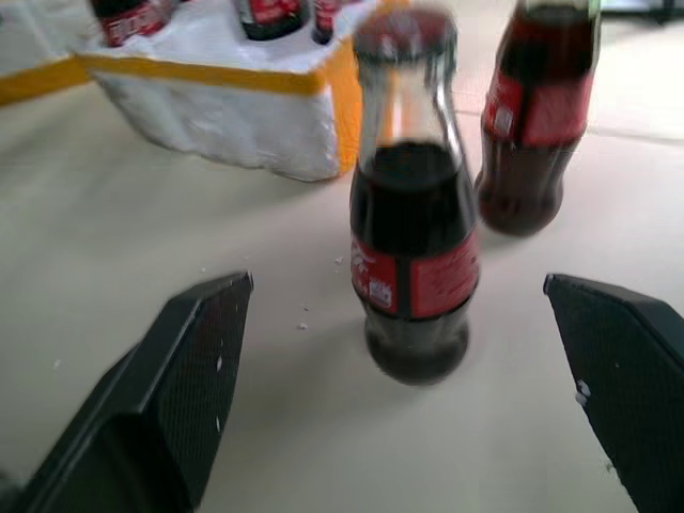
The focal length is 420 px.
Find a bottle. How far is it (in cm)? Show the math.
Pixel: (414, 237)
Endpoints: (351, 196), (472, 196)
Span in the image = 472 − 351 = 121 px
True span ≈ 4.3 cm
Distance = focal length × true span ÷ span in the image = 420 × 4.3 ÷ 121 = 14.9 cm
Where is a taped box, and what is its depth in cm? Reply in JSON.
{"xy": [224, 96], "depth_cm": 29.4}
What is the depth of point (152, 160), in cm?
38.8
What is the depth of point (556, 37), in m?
0.190
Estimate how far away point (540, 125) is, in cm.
21.7
